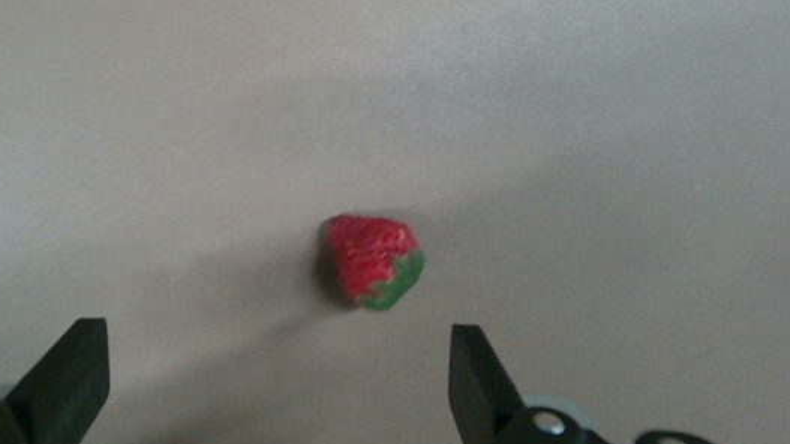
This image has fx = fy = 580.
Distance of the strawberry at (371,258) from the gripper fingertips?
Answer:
Approximately 2.0 inches.
